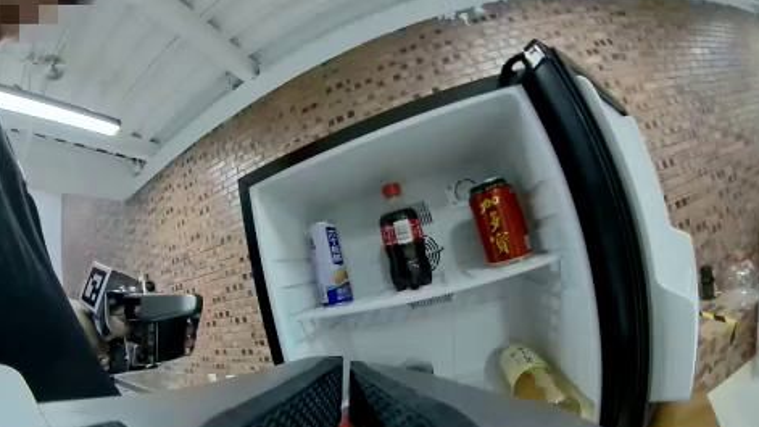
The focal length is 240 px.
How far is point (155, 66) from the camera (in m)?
1.478
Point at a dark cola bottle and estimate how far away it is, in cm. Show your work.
Pixel: (402, 248)
Edges: (382, 240), (421, 231)
Size in pixels = √((421 − 382)² + (240 − 231)²) = 40 px
Real size ≈ 6.4 cm
Depth = focal length × real size / size in pixels = 240 × 6.4 / 40 = 38.4 cm
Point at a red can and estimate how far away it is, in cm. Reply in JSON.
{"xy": [497, 223], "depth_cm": 31.7}
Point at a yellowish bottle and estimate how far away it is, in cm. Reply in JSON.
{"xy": [534, 376], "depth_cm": 27.2}
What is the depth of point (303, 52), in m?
1.701
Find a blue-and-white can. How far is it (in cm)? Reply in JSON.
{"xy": [332, 263], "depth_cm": 40.9}
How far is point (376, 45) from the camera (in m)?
1.496
